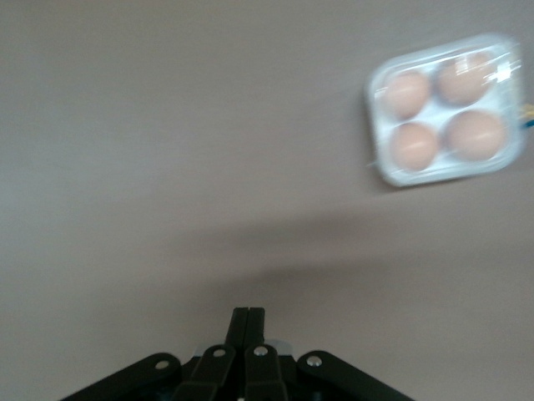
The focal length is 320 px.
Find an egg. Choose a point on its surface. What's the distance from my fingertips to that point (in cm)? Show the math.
Where the fingertips would meet: at (249, 326), depth ≈ 16.4 cm
Egg: at (476, 133), depth ≈ 23.2 cm
Forward = object depth - fingertip depth = 23.2 - 16.4 = 6.8 cm
Right of the fingertips ≈ 16.0 cm
Down from the fingertips ≈ -11.4 cm
Distance = √(forward² + right² + down²) = √(6.8² + 16.0² + (-11.4)²) = 20.8 cm
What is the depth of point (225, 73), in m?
0.33
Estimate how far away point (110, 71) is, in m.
0.36
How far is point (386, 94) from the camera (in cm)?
24.9
